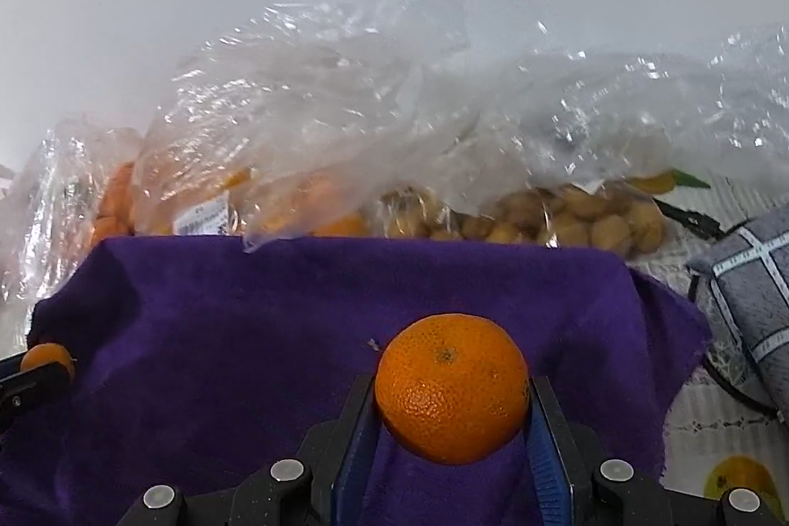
The horizontal direction the largest orange at (x=452, y=377) must move in the image to reach the grey checked cloth at (x=780, y=278) is right.
In image terms, the vertical direction the largest orange at (x=452, y=377) must move to reach the grey checked cloth at (x=780, y=278) is up.
Horizontally in the image, the grey checked cloth at (x=780, y=278) is, relative to the purple towel at (x=208, y=351), to the right.
